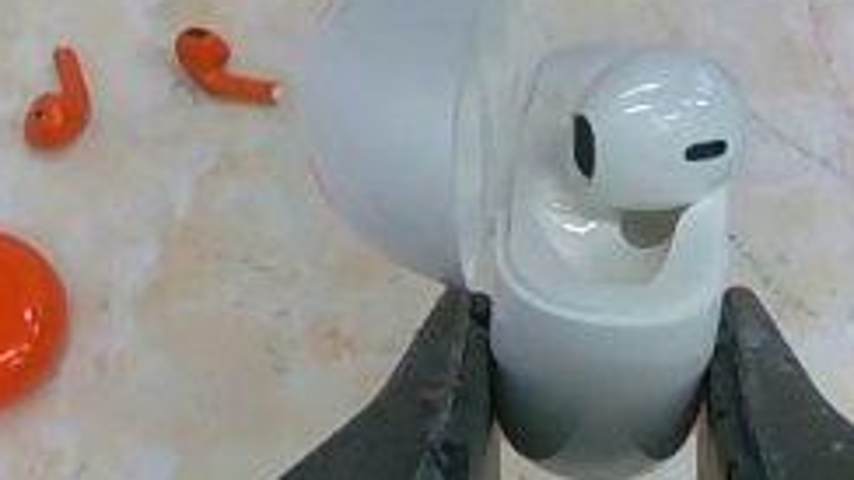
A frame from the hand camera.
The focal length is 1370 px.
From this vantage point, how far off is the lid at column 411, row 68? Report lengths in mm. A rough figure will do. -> approximately 115 millimeters
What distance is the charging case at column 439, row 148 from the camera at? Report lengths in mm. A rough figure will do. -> approximately 110 millimeters
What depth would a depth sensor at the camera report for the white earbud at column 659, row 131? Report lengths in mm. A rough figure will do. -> approximately 117 millimeters
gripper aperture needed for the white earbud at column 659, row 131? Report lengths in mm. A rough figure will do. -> approximately 15 millimeters
